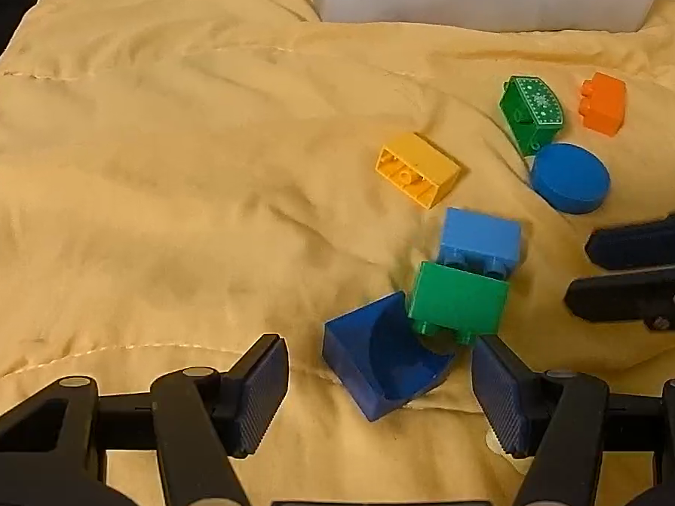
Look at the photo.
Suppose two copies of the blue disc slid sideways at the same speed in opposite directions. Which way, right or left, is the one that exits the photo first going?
right
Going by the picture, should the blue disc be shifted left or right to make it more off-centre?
right
